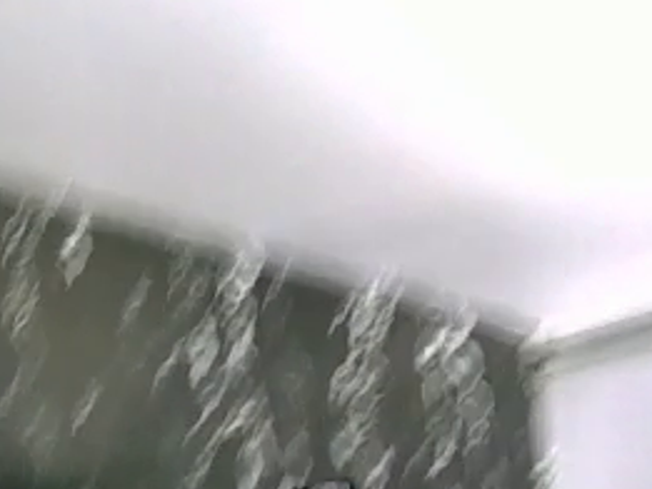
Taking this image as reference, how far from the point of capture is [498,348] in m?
0.930

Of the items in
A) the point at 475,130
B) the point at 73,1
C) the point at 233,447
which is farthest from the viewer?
the point at 233,447

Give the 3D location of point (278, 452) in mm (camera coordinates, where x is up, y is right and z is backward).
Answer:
(-149, -34, -685)

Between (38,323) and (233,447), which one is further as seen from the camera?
(233,447)

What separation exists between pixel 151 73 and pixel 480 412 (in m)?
0.501

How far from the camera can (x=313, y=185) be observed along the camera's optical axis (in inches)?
24.81

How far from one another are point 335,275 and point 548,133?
0.867 ft

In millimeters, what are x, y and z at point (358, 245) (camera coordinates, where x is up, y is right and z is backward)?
(-2, 25, -736)

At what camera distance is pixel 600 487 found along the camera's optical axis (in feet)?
3.094

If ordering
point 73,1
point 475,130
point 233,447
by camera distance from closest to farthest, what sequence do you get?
1. point 73,1
2. point 475,130
3. point 233,447

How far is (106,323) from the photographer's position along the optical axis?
621mm

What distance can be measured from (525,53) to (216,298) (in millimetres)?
298

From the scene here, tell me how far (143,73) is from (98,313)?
184 millimetres

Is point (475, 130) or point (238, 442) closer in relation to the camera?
point (475, 130)

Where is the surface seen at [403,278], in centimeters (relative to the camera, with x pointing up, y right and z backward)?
(-2.9, 6.4, -80.9)

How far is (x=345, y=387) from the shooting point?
76.0 cm

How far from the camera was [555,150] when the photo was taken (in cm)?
59.7

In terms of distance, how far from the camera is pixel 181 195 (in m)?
0.639

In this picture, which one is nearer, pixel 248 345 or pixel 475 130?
pixel 475 130

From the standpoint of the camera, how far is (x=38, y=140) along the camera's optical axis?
561mm

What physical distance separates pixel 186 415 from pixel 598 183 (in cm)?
31.2

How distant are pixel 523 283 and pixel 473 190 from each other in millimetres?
212

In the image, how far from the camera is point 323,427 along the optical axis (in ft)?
2.384
